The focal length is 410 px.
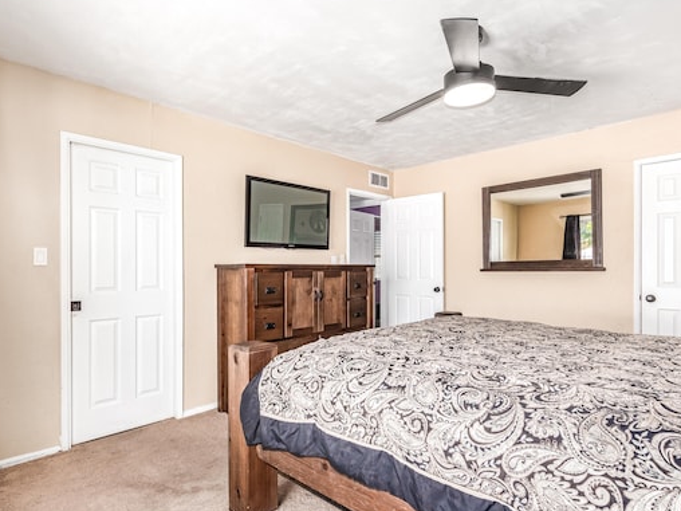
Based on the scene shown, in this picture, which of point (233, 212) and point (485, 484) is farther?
point (233, 212)

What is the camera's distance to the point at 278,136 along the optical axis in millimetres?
3881

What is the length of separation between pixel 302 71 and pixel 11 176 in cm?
189

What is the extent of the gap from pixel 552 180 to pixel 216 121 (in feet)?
10.3

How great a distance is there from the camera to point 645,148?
11.4 ft

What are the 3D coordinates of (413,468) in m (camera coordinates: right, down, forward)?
(0.21, 0.62, 1.18)

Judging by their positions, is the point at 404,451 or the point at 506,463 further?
the point at 404,451

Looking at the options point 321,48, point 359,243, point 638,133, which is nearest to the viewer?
point 321,48

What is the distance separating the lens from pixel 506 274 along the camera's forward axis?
424cm

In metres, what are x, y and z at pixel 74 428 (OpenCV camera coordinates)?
(-1.78, 1.16, 2.64)

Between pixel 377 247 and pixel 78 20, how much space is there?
196 inches

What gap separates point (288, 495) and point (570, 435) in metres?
1.53

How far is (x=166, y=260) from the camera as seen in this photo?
10.5 ft

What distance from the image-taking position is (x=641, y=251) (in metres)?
3.49

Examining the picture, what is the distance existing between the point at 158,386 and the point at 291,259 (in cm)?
164

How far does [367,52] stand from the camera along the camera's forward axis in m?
2.42

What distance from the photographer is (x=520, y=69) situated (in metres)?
2.61

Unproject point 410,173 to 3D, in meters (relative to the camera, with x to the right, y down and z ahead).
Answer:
(0.86, -1.00, 5.08)

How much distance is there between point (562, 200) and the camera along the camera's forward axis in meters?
3.91

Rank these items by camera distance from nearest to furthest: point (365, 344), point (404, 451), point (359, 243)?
1. point (404, 451)
2. point (365, 344)
3. point (359, 243)

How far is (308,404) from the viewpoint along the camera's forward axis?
4.88ft

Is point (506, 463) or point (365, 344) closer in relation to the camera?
point (506, 463)

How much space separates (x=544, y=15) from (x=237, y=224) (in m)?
2.63
